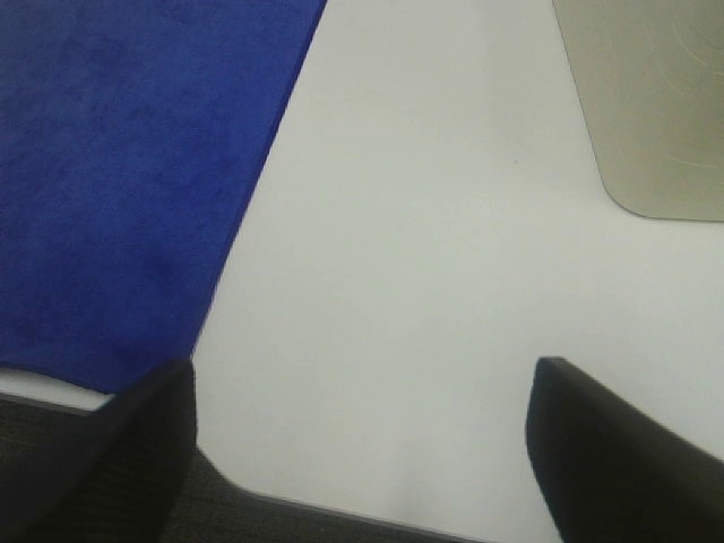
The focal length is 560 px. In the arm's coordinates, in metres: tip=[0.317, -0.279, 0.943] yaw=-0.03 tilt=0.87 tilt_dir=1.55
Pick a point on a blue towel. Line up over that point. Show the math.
Blue towel: pixel (141, 106)
Where the gripper would land: (358, 502)
Gap right in the picture ≈ -0.170 m
Gap up in the picture ≈ 0.289 m
Picture right, in the arm's axes = (cos(yaw), sin(yaw)) = (cos(-0.03), sin(-0.03)) = (1.000, -0.030)
Picture up, in the arm's axes = (-sin(yaw), cos(yaw)) = (0.030, 1.000)
Move = gap right × picture right + gap up × picture up = -0.170 × (1.000, -0.030) + 0.289 × (0.030, 1.000) = (-0.161, 0.294) m
Target = tip + move = (0.317, -0.279) + (-0.161, 0.294) = (0.156, 0.015) m
Length of the move = √((-0.161)² + 0.294²) = 0.335 m
Lined up before the move (within 0.02 m)? 0.335 ≥ 0.02, so no
